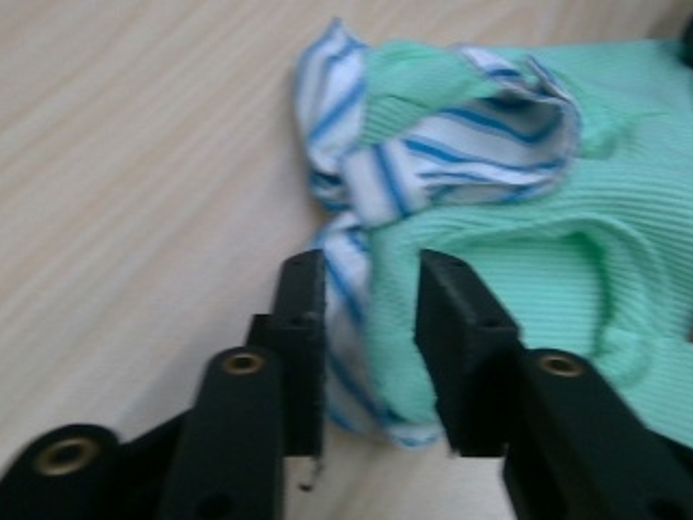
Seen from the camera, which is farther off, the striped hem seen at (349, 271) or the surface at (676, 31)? The surface at (676, 31), it's more distant.
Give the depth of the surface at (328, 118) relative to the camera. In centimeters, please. The depth is 14.7 cm.
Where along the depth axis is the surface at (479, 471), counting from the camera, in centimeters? 13.4 cm from the camera.
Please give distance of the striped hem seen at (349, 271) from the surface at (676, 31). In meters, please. About 0.198 m, straight-line.
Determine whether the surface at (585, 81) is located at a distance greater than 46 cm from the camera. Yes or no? no
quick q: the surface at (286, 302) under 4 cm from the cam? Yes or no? no
